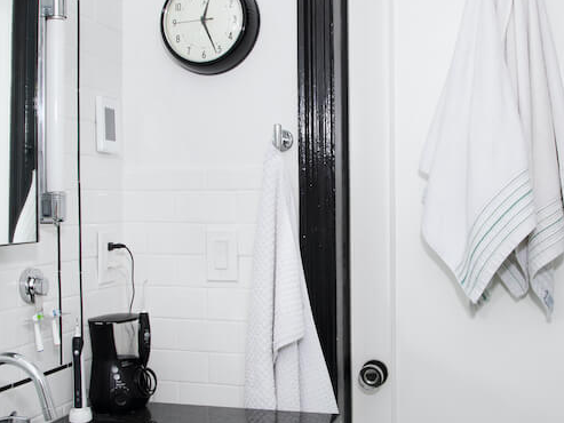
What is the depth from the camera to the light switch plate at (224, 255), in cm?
202.9
